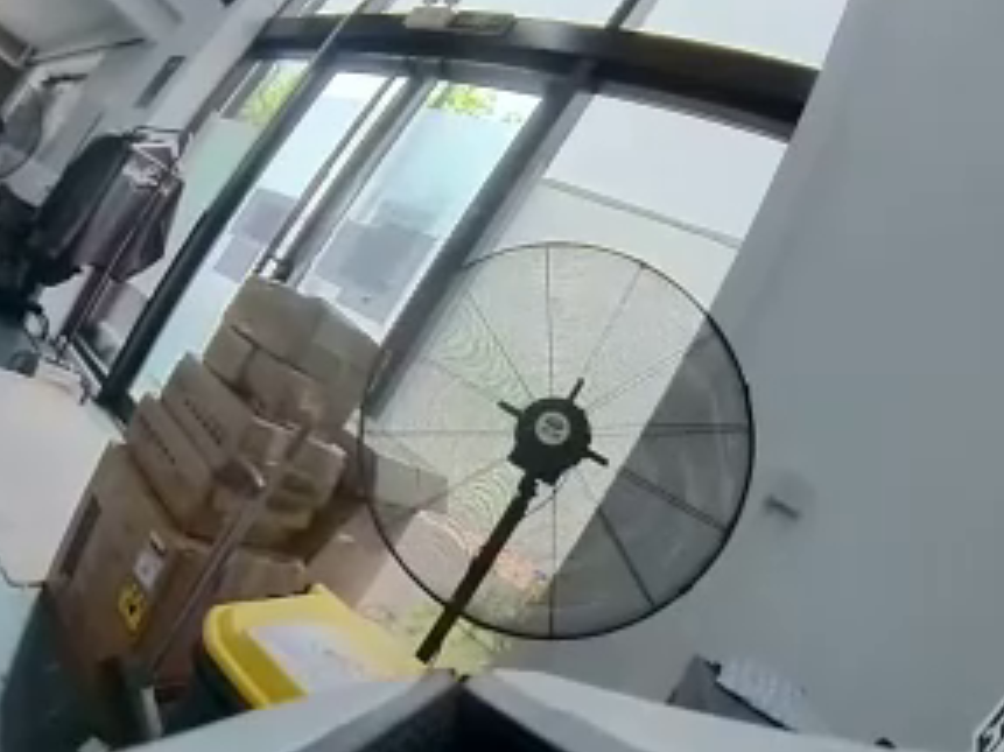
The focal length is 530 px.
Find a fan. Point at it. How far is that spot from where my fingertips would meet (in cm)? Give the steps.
Where the fingertips would meet: pixel (494, 665), depth ~ 11.0 cm
Fan: pixel (557, 452), depth ~ 102.8 cm
Ahead = object depth - fingertip depth = 102.8 - 11.0 = 91.8 cm
Right of the fingertips ~ 18.9 cm
Down from the fingertips ~ 0.6 cm
Distance = sqrt(ahead**2 + right**2 + down**2) = sqrt(91.8**2 + 18.9**2 + 0.6**2) = 93.7 cm
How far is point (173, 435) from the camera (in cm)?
115.7
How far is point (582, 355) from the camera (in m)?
1.072
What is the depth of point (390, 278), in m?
2.188
